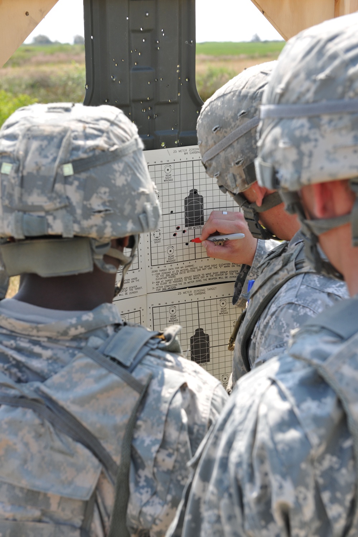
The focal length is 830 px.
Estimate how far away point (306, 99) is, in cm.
106.8
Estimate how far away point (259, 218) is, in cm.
158.5
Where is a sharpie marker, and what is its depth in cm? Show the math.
Location: (221, 238)
Endpoints: (190, 241), (244, 236)
Size in pixels = sqrt((244 - 190)^2 + (241 - 236)^2) = 54 px
True size ≈ 12.5 cm
Distance from the camera = focal length * true size / size in pixels = 830 * 12.5 / 54 = 192.1 cm
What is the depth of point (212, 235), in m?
1.953
